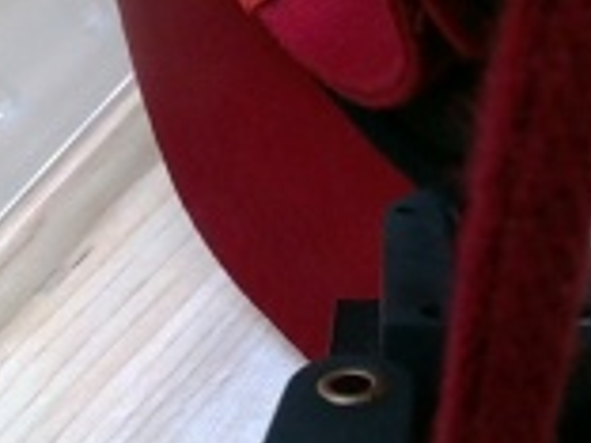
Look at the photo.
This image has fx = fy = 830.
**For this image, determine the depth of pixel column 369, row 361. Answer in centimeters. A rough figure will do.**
8

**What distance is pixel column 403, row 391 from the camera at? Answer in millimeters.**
74

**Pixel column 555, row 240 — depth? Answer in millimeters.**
57

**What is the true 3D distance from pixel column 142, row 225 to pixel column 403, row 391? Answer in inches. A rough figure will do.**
9

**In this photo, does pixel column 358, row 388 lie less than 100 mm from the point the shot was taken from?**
Yes

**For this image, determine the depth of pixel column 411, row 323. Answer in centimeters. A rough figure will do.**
8

